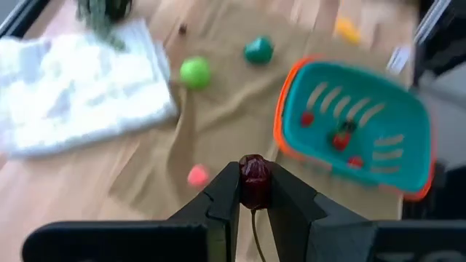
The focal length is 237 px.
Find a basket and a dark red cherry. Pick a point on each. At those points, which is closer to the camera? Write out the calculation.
Basket: pixel (408, 120), depth ≈ 37.9 cm
Dark red cherry: pixel (254, 177), depth ≈ 9.3 cm
Depths: 9.3 < 37.9
Closer to the camera: dark red cherry
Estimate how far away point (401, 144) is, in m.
0.392
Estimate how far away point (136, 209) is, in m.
0.352
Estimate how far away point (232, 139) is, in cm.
40.2
